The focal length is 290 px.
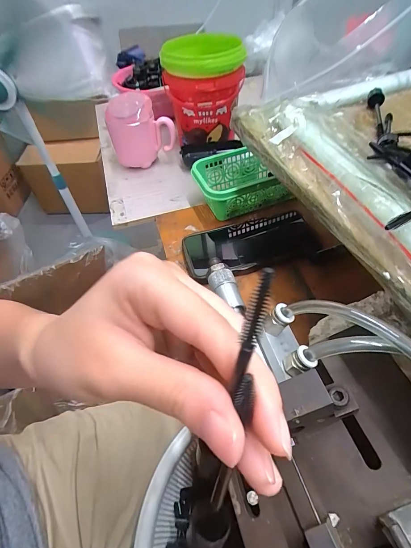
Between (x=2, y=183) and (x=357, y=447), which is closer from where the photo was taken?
(x=357, y=447)

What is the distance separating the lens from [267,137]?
28.6 centimetres

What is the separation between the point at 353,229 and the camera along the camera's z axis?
19.7cm

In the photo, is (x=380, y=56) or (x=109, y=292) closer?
(x=109, y=292)

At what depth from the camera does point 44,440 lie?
365 mm

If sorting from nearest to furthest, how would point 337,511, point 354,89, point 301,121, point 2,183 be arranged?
point 337,511 → point 301,121 → point 354,89 → point 2,183

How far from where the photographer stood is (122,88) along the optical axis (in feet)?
1.895

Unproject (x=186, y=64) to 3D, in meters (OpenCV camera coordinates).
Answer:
(-0.028, -0.307, 0.427)

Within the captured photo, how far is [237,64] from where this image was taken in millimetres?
444

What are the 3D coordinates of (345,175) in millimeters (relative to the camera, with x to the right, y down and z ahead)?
(104, -73, 217)

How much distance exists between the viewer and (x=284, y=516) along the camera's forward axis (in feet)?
0.620

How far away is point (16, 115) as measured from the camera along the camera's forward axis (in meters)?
0.846

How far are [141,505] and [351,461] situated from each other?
286mm

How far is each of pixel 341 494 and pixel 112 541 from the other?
0.958 feet

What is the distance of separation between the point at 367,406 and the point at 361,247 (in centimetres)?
11.6

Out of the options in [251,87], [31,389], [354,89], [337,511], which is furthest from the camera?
[251,87]

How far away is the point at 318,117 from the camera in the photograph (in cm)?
27.4

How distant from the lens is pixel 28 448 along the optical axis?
0.354 m

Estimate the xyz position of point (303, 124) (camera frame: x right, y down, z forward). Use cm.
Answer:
(9.1, -13.9, 27.1)

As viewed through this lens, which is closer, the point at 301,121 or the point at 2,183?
the point at 301,121

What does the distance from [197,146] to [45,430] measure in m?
0.499

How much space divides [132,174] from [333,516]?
1.676 ft

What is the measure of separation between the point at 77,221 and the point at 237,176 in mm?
1075
